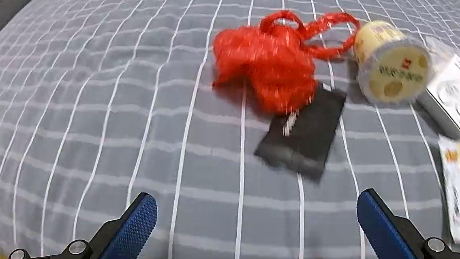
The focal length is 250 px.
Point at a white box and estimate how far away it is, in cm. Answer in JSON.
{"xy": [454, 98], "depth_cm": 20.9}
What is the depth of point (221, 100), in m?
0.239
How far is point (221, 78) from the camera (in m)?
0.239
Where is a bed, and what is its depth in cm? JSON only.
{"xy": [96, 88], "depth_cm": 24.2}
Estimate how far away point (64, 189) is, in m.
0.179
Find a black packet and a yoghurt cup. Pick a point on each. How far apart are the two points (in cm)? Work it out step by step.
Black packet: pixel (302, 135), depth: about 22.3 cm
Yoghurt cup: pixel (394, 70), depth: about 21.7 cm
Difference in the image plane: about 11.5 cm
Depth difference = 22.3 - 21.7 = 0.6 cm
Total distance = sqrt(difference in the image plane^2 + depth difference^2) = sqrt(11.5^2 + 0.6^2) = 11.5 cm
